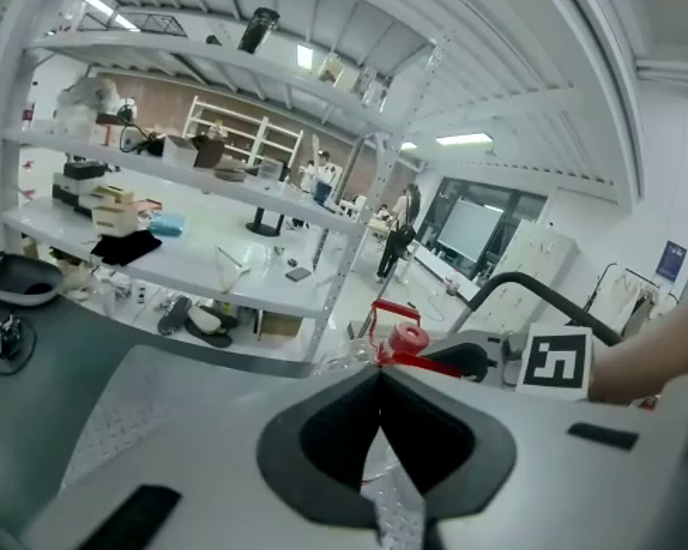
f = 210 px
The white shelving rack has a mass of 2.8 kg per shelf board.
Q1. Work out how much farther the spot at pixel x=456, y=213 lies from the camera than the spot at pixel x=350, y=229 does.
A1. 3.98 m.

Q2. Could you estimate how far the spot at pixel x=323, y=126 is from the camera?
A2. 1.07 m.

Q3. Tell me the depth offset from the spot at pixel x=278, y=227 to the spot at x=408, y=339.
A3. -3.08 m.

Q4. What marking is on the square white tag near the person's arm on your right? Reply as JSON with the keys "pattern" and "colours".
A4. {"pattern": "blocky square fiducial marker", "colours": ["black", "white"]}

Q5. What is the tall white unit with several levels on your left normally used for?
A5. It is a shelving rack, normally used for storing and holding items.

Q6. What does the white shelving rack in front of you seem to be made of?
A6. It seems to be made of painted metal.

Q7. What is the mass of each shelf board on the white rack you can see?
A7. Each shelf board has a mass of 2.8 kg.

